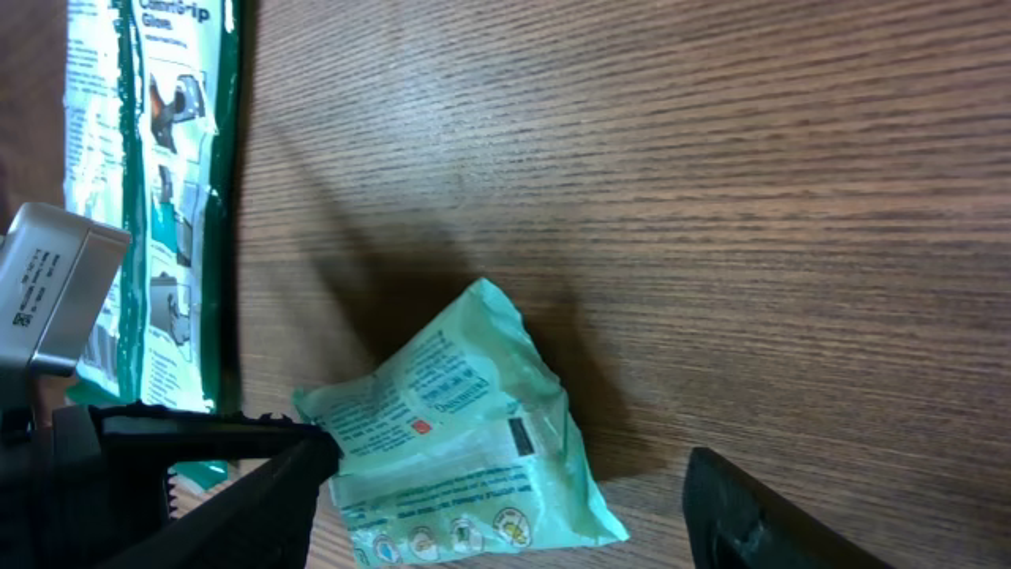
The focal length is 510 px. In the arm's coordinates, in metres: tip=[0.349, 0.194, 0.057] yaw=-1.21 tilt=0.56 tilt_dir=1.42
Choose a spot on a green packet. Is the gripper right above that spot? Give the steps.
Green packet: pixel (465, 482)
Spot straight below the gripper: (610, 367)
Offset right in the picture ~ -0.036 m
Offset up in the picture ~ -0.035 m
Picture right, in the arm's axes = (cos(yaw), sin(yaw)) = (cos(-1.21), sin(-1.21)) = (0.353, -0.936)
Picture up, in the arm's axes = (-sin(yaw), cos(yaw)) = (0.936, 0.353)
Move = offset right * picture right + offset up * picture up = -0.036 * (0.353, -0.936) + (-0.035) * (0.936, 0.353) = (-0.045, 0.021) m
Target = tip + move = (0.349, 0.194) + (-0.045, 0.021) = (0.304, 0.215) m
Length of the move = sqrt((-0.045)**2 + 0.021**2) = 0.050 m
Lined up (within 0.02 m)? 0.050 >= 0.02, so no
